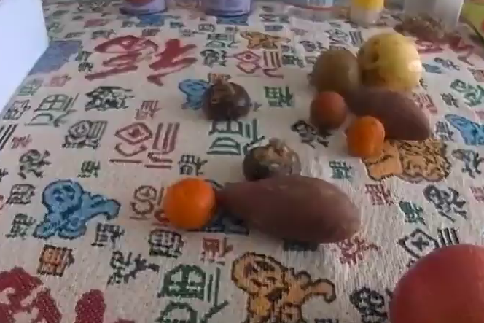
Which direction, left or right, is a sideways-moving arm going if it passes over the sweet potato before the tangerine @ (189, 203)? left
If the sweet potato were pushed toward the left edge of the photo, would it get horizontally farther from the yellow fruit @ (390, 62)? yes
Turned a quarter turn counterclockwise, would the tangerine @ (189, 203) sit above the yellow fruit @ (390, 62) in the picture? no
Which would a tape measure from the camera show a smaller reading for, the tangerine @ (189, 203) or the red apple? the red apple
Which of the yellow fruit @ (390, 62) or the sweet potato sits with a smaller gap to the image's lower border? the sweet potato
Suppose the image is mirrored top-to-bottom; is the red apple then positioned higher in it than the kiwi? yes
